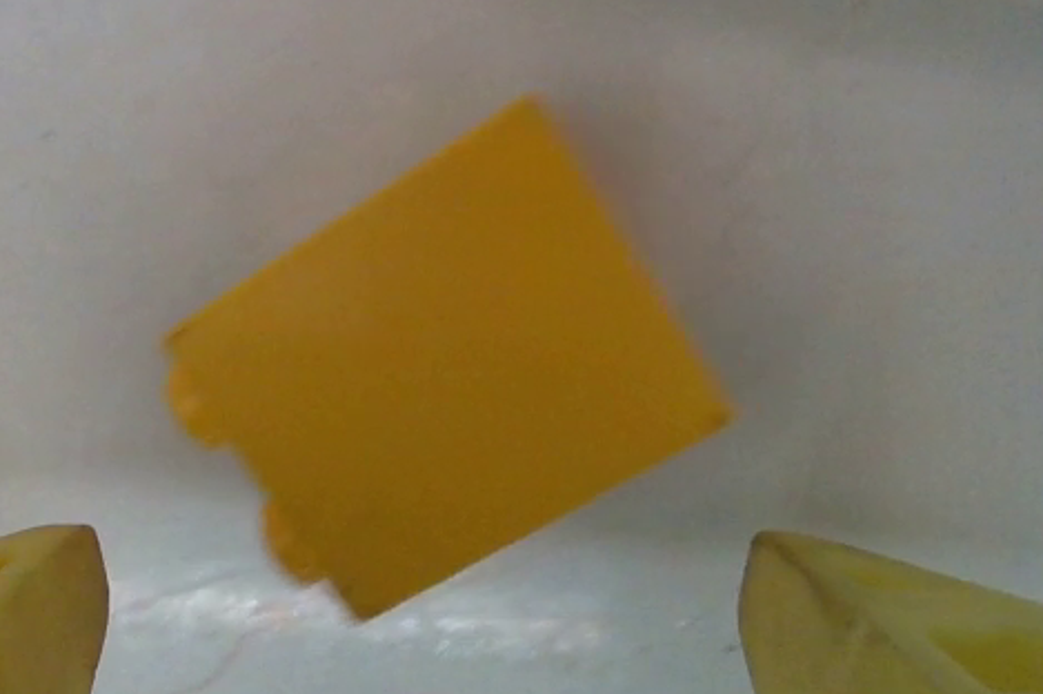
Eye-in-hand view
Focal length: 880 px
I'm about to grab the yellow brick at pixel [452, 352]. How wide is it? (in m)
About 0.037 m
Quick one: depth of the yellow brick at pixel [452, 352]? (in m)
About 0.072 m
